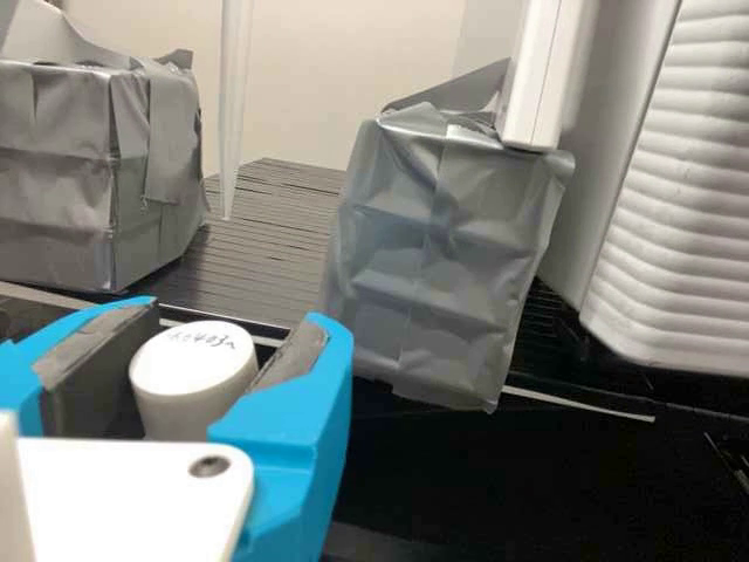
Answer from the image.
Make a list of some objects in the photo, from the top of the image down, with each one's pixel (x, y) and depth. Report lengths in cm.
translucent plastic tube: [226, 84], 20.9 cm
white plastic device: [534, 101], 18.5 cm
silver tape-wrapped box: [101, 176], 25.3 cm
silver tape-wrapped box: [441, 232], 21.2 cm
white ribbed container: [668, 286], 18.7 cm

